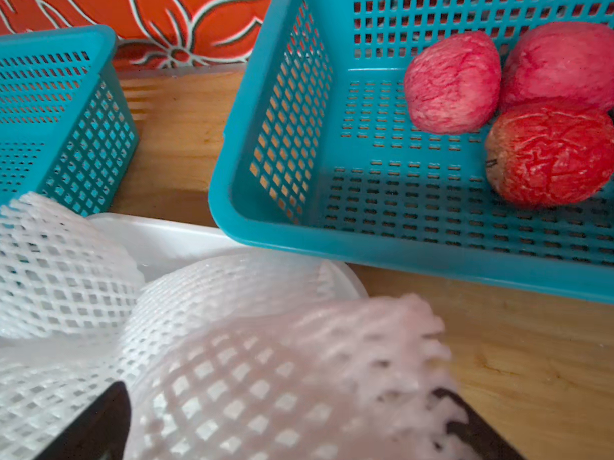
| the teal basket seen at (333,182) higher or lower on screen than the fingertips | higher |
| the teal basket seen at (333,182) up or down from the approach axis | down |
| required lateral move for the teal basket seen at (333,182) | right |
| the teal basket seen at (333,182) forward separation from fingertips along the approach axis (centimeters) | 21.0 |
